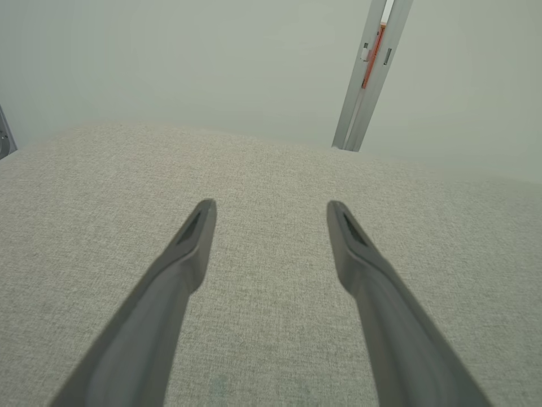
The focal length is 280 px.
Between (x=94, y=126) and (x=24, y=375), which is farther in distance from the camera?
(x=94, y=126)

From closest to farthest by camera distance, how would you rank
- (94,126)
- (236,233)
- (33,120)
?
1. (236,233)
2. (94,126)
3. (33,120)

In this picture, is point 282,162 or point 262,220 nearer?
point 262,220

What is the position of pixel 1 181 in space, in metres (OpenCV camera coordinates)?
(-0.290, -0.024, 0.276)

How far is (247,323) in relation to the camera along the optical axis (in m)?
0.189

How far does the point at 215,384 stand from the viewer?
0.160 meters

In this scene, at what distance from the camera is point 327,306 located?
206 millimetres

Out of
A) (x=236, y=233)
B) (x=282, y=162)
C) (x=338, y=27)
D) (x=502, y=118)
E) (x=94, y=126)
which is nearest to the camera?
(x=236, y=233)

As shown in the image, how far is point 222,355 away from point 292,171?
232 millimetres

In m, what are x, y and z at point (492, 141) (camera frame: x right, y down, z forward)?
(0.587, -0.164, 0.722)

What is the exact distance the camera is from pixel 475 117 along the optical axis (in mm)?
689

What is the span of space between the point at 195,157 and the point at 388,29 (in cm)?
54.0

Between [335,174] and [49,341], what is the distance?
32.0 centimetres

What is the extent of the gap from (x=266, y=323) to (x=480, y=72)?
76.5 centimetres

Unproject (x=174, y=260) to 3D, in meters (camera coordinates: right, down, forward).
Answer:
(-0.026, 0.016, 0.074)

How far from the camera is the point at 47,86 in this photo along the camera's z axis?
70.0 centimetres

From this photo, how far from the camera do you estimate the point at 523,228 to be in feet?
1.060

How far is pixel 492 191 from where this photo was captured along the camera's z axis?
1.296ft

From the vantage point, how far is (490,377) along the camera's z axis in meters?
0.183

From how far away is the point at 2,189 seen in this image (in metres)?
0.264

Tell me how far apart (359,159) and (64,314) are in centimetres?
39.5

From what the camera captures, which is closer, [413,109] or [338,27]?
[338,27]

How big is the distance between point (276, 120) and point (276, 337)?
632 mm
